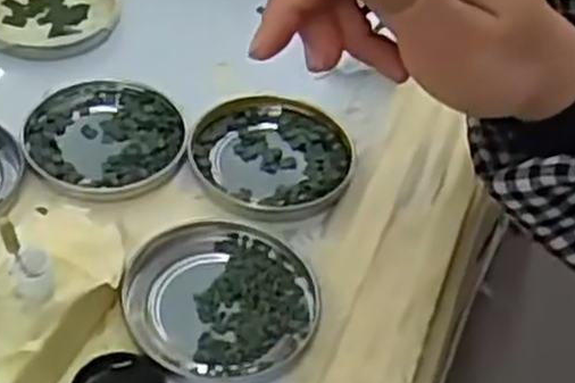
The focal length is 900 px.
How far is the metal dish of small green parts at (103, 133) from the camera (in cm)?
44.3
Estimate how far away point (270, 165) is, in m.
0.43
